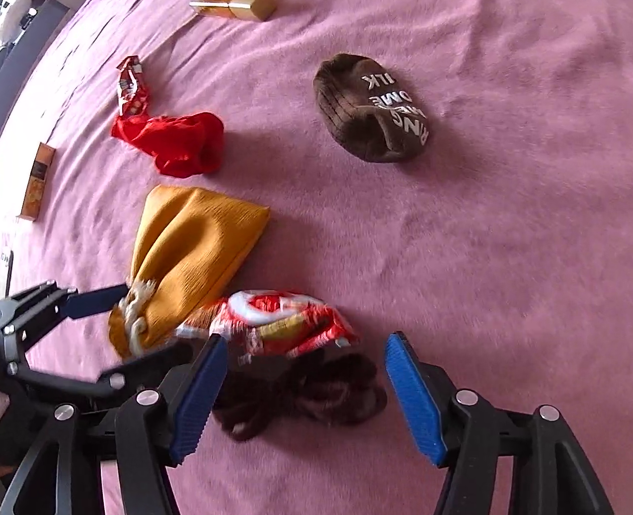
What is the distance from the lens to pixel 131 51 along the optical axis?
313mm

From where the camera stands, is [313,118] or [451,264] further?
[313,118]

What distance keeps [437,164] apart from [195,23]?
0.337m

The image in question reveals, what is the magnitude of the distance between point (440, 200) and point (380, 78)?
0.289 ft

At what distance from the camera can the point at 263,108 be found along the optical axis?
0.210 metres

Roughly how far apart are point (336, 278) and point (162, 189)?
0.146 metres

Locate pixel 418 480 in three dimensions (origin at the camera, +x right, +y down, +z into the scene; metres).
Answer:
(0.061, 0.130, 0.136)

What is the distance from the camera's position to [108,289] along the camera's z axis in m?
0.179

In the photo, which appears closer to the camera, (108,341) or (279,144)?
(279,144)

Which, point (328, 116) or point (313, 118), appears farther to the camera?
point (313, 118)

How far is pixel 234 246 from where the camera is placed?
17.6 cm

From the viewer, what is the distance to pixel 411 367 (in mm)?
93

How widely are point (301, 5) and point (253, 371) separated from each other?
31.2 centimetres

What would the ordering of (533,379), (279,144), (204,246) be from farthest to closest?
(279,144), (204,246), (533,379)

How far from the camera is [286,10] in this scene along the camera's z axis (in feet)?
0.734

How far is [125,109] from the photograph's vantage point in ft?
0.838

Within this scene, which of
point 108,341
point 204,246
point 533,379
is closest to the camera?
point 533,379

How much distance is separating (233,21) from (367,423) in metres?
0.380

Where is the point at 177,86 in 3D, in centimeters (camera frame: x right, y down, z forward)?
(-14.1, -17.6, 25.5)

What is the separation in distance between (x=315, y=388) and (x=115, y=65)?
0.507m

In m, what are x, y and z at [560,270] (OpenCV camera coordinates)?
(0.139, 0.007, 0.133)

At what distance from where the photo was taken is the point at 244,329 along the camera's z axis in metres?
0.138

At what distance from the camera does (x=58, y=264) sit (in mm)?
279
